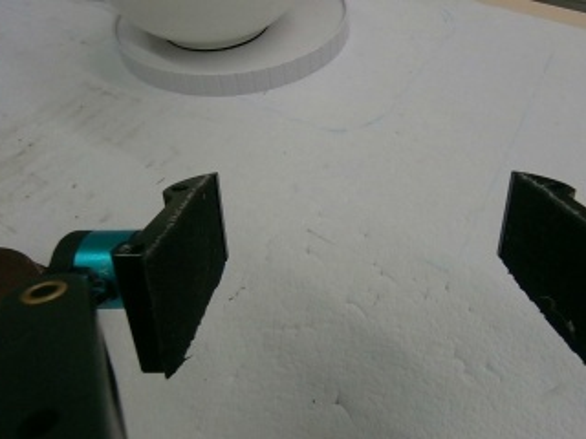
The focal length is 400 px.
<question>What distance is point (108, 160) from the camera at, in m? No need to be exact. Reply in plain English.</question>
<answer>The depth of point (108, 160) is 0.22 metres.</answer>
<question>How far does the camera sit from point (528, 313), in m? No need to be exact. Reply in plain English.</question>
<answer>The range from the camera to point (528, 313) is 0.15 metres.</answer>
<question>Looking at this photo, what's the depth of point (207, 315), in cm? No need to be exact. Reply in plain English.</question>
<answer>The camera is separated from point (207, 315) by 16 centimetres.</answer>
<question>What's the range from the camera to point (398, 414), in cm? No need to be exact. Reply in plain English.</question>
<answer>In this image, the depth of point (398, 414) is roughly 13 centimetres.</answer>
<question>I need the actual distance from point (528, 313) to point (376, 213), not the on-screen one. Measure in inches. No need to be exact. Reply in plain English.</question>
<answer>Straight-line distance, point (528, 313) to point (376, 213): 3 inches.</answer>
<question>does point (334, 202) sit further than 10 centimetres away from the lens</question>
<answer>Yes</answer>
